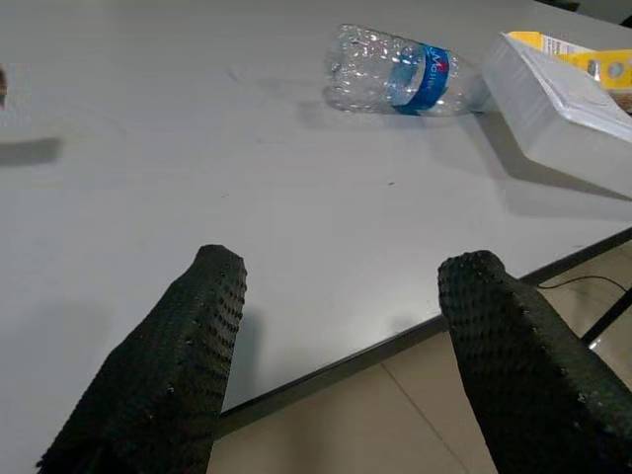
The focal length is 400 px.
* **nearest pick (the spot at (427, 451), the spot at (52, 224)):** spot at (52, 224)
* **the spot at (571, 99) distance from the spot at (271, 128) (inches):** 7.8
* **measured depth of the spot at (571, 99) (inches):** 10.3
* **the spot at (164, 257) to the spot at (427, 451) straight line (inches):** 32.6
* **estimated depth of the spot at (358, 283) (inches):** 6.9
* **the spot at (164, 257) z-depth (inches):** 6.6
